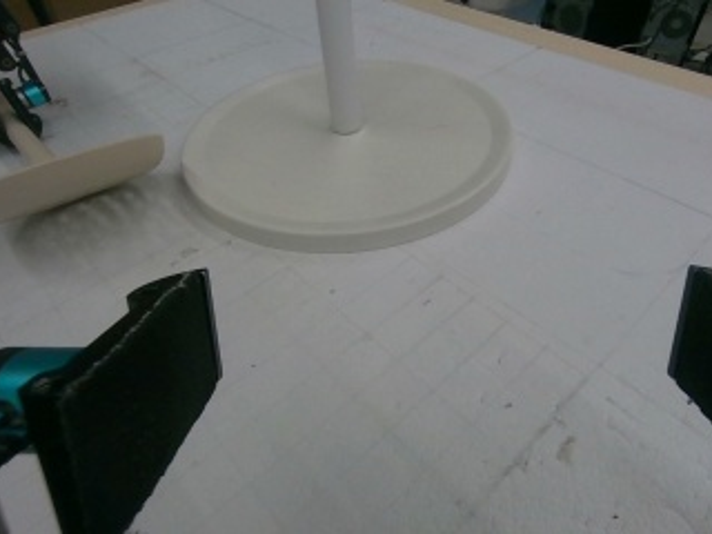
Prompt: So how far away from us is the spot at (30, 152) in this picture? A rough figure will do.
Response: 0.31 m.

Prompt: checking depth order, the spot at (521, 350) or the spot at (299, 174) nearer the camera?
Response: The spot at (521, 350).

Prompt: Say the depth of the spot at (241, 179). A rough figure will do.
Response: 0.28 m.

